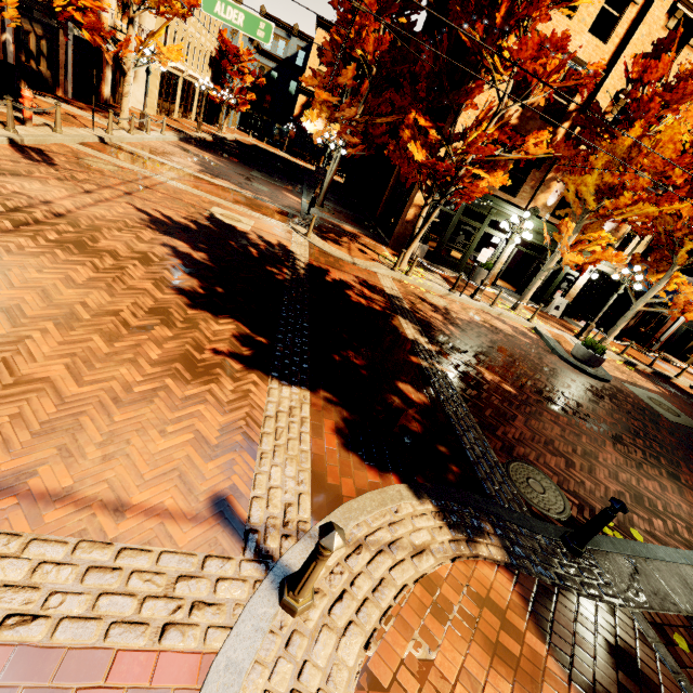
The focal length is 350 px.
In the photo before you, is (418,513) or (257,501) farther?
(418,513)

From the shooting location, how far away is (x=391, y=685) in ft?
8.27

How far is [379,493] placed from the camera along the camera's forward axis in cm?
392

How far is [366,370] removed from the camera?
20.4 feet

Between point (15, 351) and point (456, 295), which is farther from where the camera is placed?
point (456, 295)

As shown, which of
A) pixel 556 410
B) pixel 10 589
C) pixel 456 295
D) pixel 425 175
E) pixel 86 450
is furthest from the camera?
pixel 456 295

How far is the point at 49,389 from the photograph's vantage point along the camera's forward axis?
3473 millimetres

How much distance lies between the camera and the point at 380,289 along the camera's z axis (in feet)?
35.5

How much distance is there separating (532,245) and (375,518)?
35.7 m

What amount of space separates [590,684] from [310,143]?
55.1 metres

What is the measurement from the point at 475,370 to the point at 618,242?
1632cm

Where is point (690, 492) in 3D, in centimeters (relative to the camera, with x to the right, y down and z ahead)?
(717, 304, 723)

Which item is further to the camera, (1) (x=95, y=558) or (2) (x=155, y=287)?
(2) (x=155, y=287)

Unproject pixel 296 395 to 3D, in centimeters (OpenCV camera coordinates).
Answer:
(-71, 69, 487)

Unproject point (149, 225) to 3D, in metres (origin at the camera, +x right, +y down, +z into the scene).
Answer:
(-4.53, -2.78, 7.99)

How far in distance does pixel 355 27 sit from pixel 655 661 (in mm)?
19766

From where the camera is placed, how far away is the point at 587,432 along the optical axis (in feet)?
25.5

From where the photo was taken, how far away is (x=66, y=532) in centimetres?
255

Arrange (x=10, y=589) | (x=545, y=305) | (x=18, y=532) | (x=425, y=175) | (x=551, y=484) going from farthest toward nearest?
(x=545, y=305), (x=425, y=175), (x=551, y=484), (x=18, y=532), (x=10, y=589)

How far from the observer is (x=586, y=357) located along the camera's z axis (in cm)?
1200

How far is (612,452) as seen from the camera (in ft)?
24.3

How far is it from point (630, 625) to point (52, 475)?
5.78 meters

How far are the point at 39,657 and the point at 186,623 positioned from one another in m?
0.78
